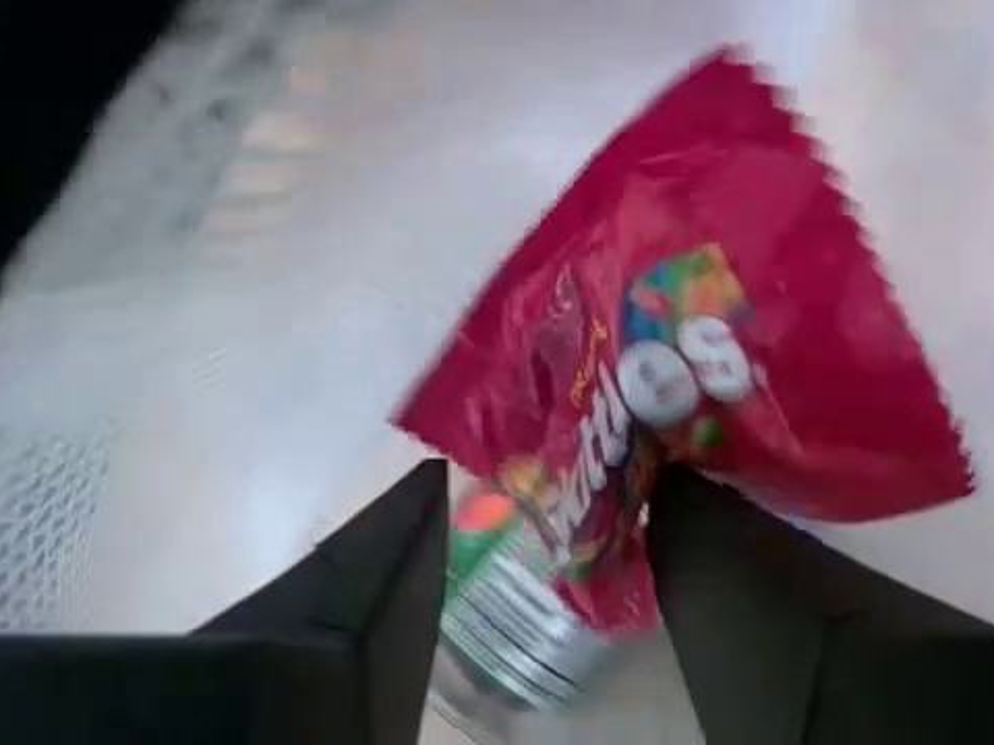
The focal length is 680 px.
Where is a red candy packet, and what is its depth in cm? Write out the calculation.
Location: (698, 352)
Opposite edges: (550, 543), (863, 245)
Size in the image = √((863 − 550)² + (543 − 245)²) = 432 px
Physical size ≈ 6.2 cm
Distance = focal length × physical size ÷ size in the image = 680 × 6.2 ÷ 432 = 9.8 cm
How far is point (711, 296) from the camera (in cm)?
9.1
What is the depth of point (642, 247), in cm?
9.3
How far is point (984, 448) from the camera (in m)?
0.200
